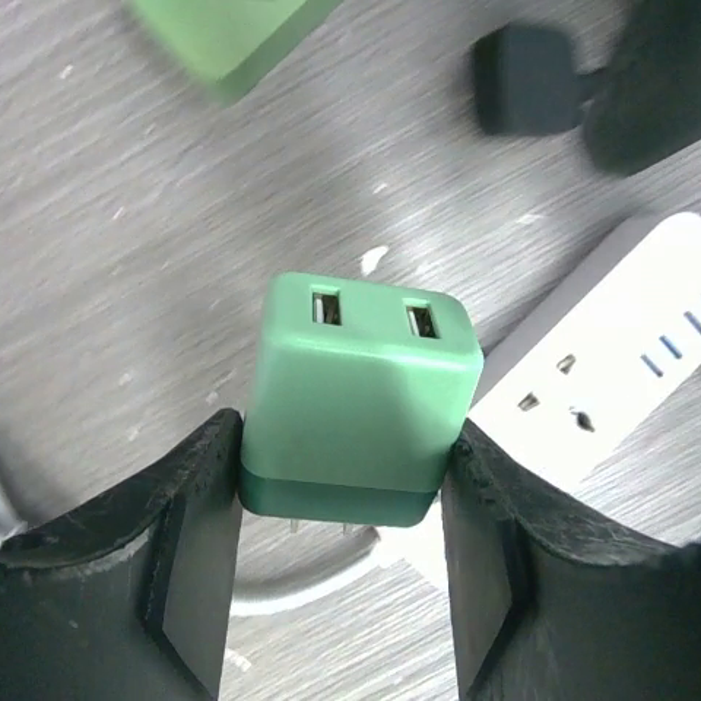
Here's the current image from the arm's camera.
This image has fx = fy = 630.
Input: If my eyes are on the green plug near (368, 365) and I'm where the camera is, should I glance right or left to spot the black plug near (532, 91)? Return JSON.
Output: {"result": "right"}
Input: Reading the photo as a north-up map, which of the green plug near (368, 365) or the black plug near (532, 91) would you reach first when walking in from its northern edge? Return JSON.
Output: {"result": "the black plug"}
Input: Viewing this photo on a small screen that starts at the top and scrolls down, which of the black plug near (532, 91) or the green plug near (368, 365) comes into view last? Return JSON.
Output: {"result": "the green plug"}
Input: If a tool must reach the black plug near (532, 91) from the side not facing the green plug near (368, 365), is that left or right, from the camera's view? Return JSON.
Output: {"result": "right"}
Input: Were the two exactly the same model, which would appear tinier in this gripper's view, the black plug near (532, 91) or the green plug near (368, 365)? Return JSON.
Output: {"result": "the black plug"}
